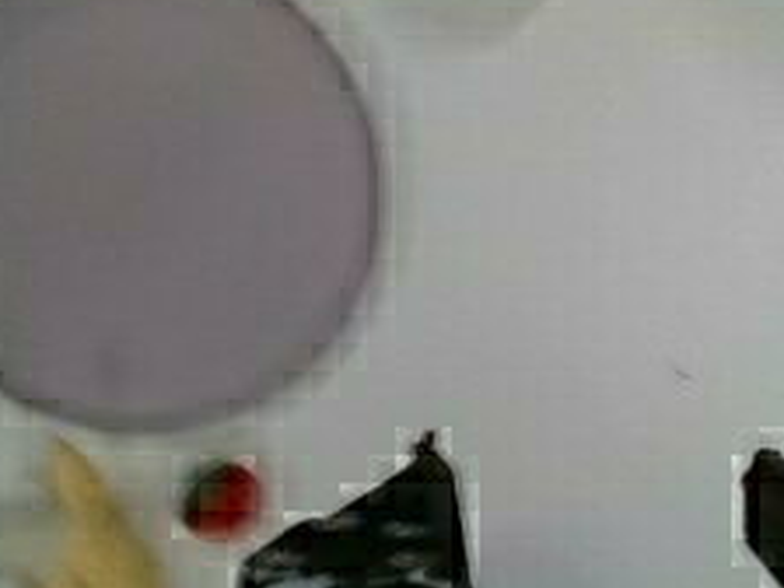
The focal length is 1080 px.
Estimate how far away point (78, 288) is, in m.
0.466
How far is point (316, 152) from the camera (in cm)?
47.7
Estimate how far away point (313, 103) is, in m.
0.477
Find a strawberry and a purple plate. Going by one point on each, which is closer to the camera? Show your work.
Strawberry: at (222, 495), depth ≈ 52.4 cm
Purple plate: at (127, 187), depth ≈ 46.8 cm
Depths: 46.8 < 52.4
Answer: purple plate
